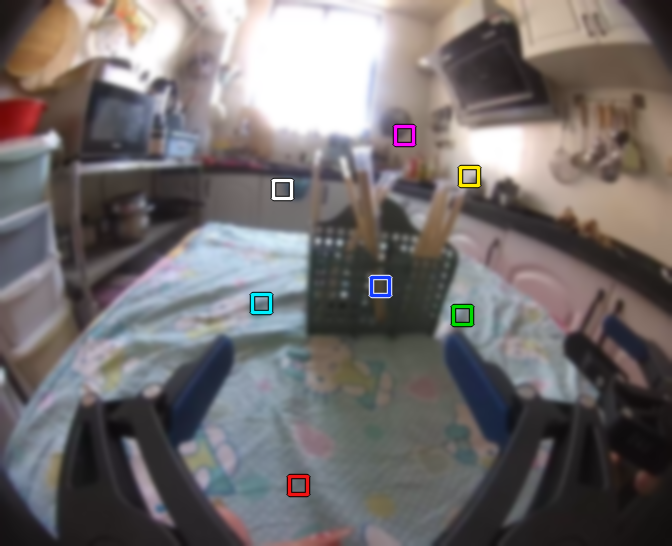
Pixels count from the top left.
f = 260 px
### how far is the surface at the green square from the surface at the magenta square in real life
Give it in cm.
The actual distance between the surface at the magenta square and the surface at the green square is close to 219.5 centimetres.

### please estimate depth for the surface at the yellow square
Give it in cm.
Measured from the camera, the surface at the yellow square is 155.8 centimetres away.

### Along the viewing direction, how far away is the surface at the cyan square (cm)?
The distance between the lens and the surface at the cyan square is 34.0 centimetres.

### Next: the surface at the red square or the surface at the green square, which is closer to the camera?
Comparing the surface at the red square and the surface at the green square, the smaller distance from the camera belongs to the surface at the red square.

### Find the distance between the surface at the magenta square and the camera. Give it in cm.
The z-distance from the camera to the surface at the magenta square is 210.0 centimetres.

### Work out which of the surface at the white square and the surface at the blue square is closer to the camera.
Comparing how far the surface at the white square and the surface at the blue square are from the camera, the nearer is the surface at the blue square.

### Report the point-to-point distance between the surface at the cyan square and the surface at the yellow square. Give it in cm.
As the crow flies, the surface at the cyan square to the surface at the yellow square is 173.9 centimetres.

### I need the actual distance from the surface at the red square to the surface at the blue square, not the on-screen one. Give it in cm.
The vector from the surface at the red square to the surface at the blue square has a length of 21.6 centimetres.

